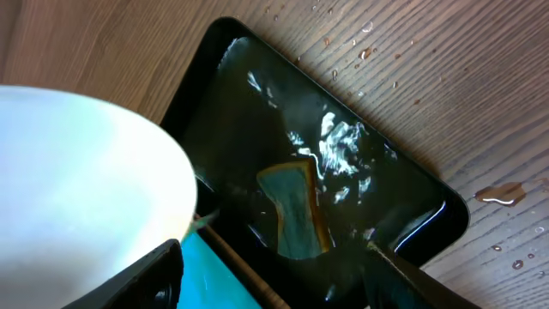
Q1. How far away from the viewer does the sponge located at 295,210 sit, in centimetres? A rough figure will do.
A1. 29cm

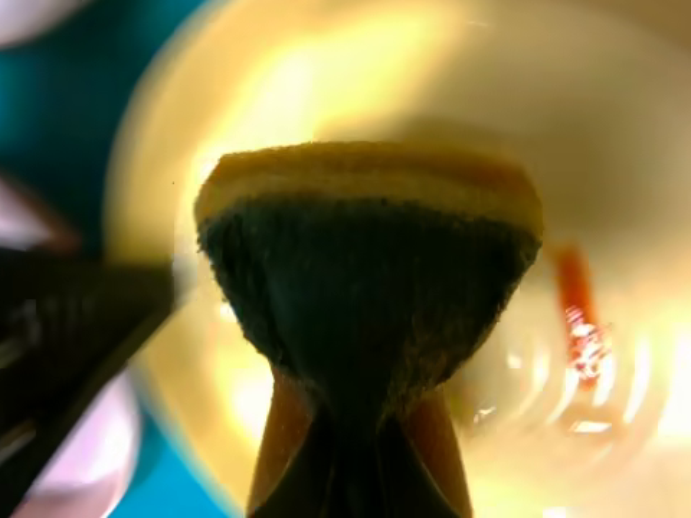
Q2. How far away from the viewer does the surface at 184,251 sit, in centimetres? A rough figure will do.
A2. 15cm

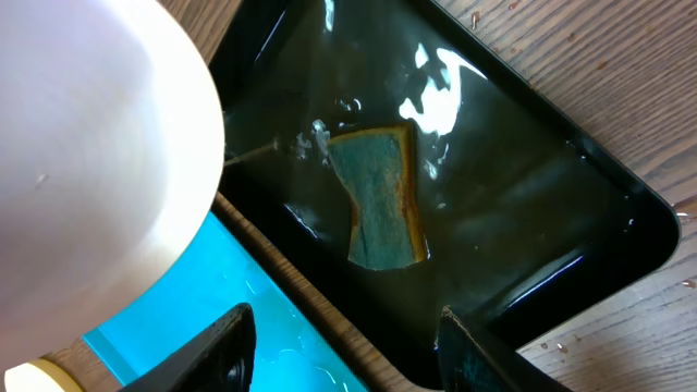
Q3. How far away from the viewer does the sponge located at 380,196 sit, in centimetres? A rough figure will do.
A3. 23cm

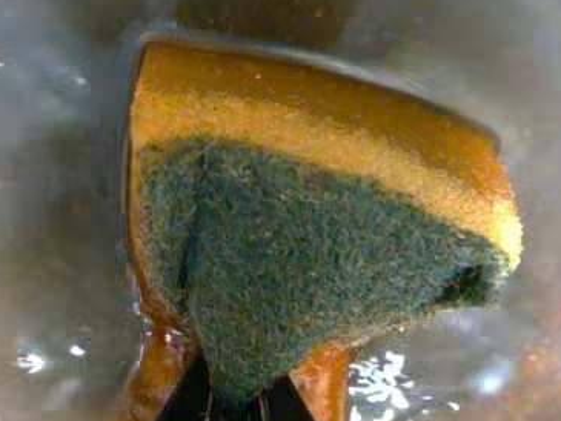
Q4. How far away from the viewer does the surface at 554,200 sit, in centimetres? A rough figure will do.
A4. 10cm

